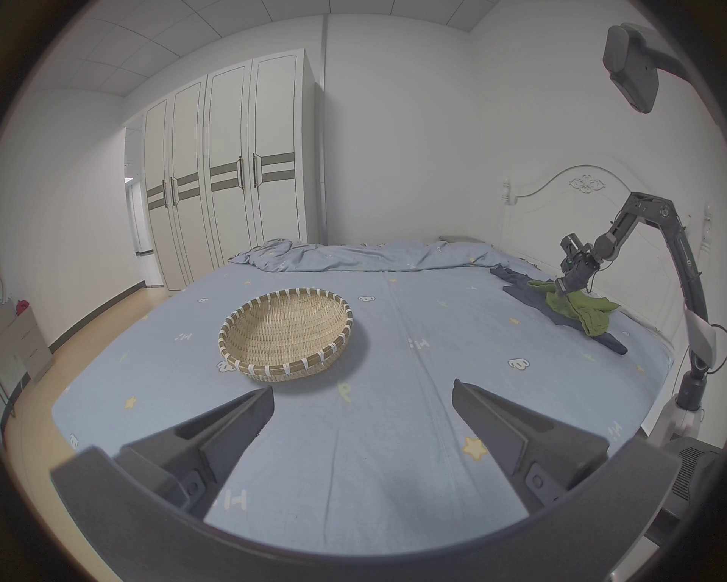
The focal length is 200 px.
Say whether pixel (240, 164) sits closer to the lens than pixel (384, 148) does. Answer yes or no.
yes
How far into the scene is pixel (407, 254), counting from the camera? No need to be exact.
37 inches, roughly.
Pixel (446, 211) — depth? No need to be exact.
72 inches or so.
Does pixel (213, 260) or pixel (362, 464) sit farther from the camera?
Pixel (213, 260) is further away.
